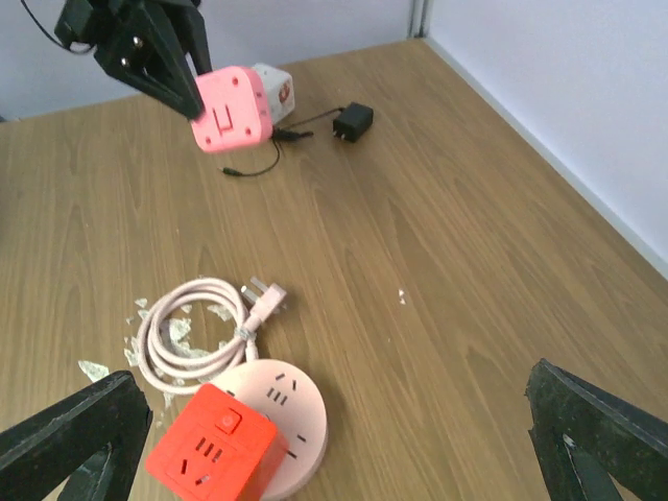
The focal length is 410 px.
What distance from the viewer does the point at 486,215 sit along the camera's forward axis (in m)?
0.465

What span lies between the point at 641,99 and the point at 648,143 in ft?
0.148

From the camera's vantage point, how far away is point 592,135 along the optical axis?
0.478 metres

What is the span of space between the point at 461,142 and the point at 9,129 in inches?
24.77

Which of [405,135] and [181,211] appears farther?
[405,135]

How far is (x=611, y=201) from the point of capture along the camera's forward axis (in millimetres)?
480

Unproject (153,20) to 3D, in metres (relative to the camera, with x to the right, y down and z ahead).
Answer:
(-0.125, -0.160, 0.278)

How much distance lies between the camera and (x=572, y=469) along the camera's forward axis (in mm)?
79

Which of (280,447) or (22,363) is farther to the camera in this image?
(22,363)

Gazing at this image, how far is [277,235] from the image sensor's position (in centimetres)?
45.1

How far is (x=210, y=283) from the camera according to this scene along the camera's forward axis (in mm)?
396

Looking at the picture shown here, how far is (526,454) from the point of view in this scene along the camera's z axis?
31.7 cm

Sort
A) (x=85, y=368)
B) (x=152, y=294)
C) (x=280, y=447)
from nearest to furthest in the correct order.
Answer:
(x=280, y=447) < (x=85, y=368) < (x=152, y=294)

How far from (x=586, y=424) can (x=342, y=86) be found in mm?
624

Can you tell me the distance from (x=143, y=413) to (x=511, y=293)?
37.9cm

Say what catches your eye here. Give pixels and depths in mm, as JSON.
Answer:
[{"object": "black charger", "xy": [353, 120], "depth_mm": 530}]

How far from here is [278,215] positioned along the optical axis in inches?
18.45

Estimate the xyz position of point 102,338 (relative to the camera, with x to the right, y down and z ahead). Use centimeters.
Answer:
(-21.8, 8.1, 37.9)
